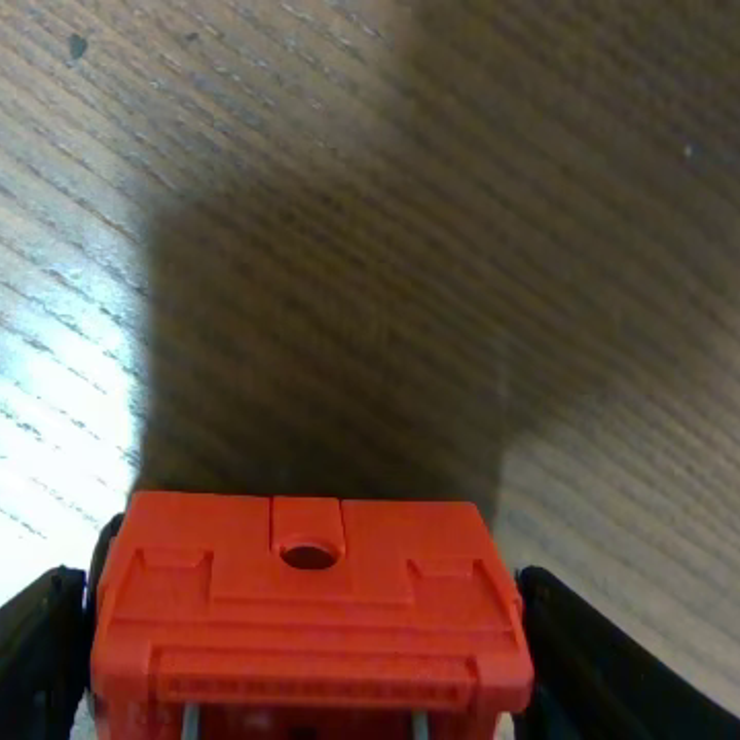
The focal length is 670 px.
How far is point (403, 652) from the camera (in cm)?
7.2
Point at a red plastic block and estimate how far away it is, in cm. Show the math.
Pixel: (313, 615)
Opposite edges: (99, 615), (519, 615)
Apparent span = 519 - 99 = 420 px
Physical span ≈ 4.8 cm
Distance = focal length · physical span / apparent span = 670 · 4.8 / 420 = 7.7 cm
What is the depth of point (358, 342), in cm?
11.2
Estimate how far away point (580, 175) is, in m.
0.105
